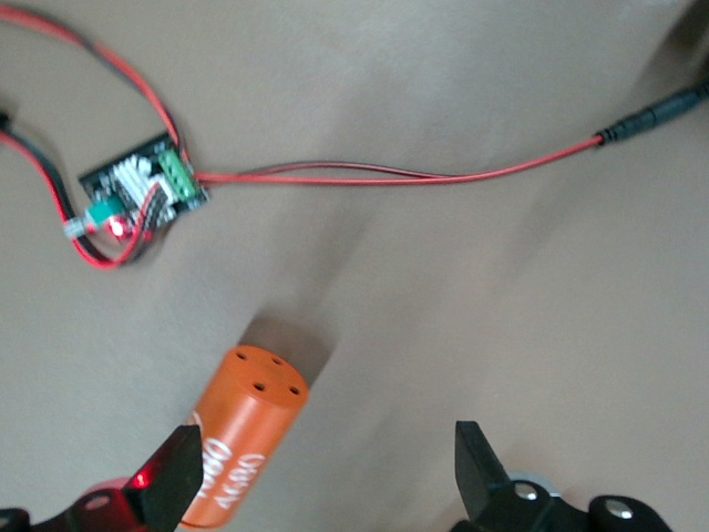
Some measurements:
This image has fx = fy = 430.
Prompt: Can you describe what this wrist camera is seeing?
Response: The camera looks at a plain greyish surface with a small circuit board near the upper left, connected to red and black wires, one pair of which leads to a black connector at the upper right. An orange cylindrical object lies near the bottom, partly hidden by a black gripper finger. A second black gripper finger is visible at the lower right.

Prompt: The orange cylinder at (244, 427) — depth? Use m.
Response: Looks like 0.191 m.

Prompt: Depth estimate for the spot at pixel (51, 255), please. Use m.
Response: Roughly 0.210 m from the viewpoint.

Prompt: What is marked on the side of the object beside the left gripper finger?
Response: It has white lettering printed along its side.

